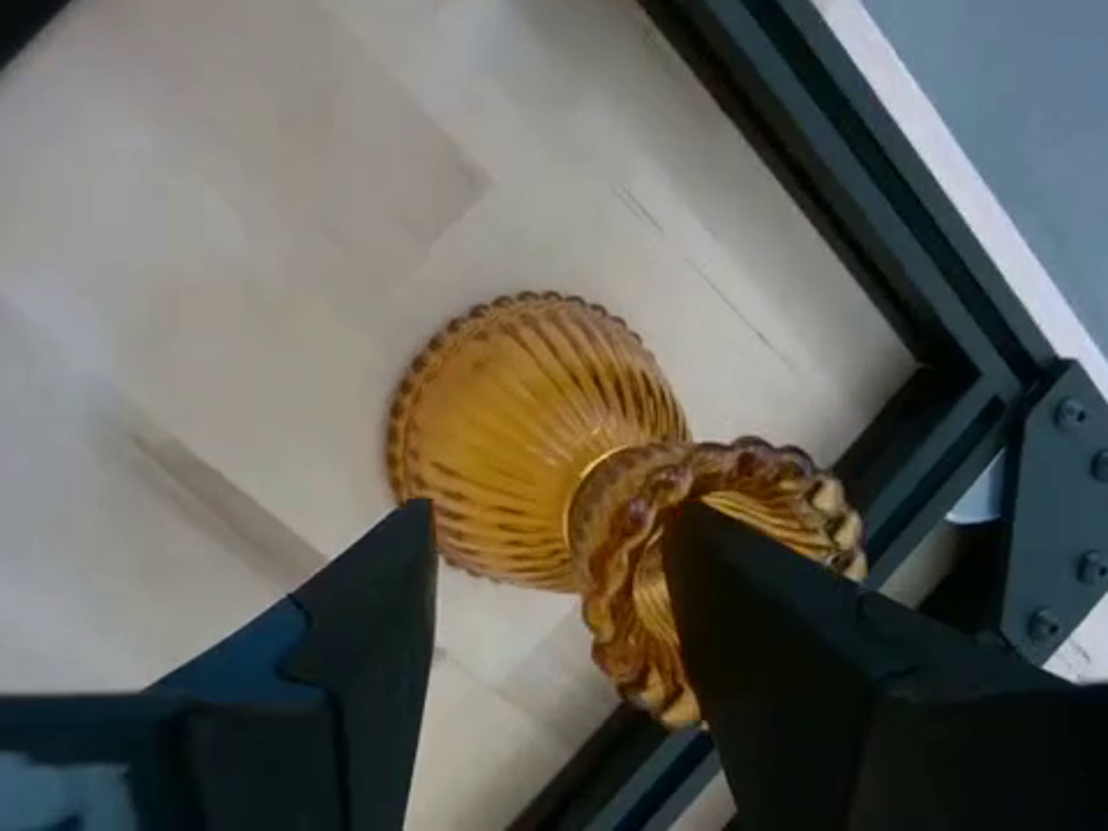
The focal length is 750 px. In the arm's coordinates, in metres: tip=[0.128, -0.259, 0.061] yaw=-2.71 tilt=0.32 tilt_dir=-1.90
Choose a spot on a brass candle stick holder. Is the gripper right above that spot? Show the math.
Brass candle stick holder: pixel (541, 446)
Going straight down, the gripper lands at: (498, 475)
Offset right in the picture ~ 0.008 m
Offset up in the picture ~ 0.006 m
Picture right, in the arm's axes = (cos(yaw), sin(yaw)) = (cos(-2.71), sin(-2.71)) = (-0.908, -0.418)
Picture up, in the arm's axes = (-sin(yaw), cos(yaw)) = (0.418, -0.908)
Move = offset right * picture right + offset up * picture up = 0.008 * (-0.908, -0.418) + 0.006 * (0.418, -0.908) = (-0.005, -0.009) m
New position = tip + move = (0.128, -0.259) + (-0.005, -0.009) = (0.123, -0.268) m
Length of the move = sqrt((-0.005)**2 + (-0.009)**2) = 0.010 m
Lined up (within 0.02 m)? 0.010 < 0.02, so yes
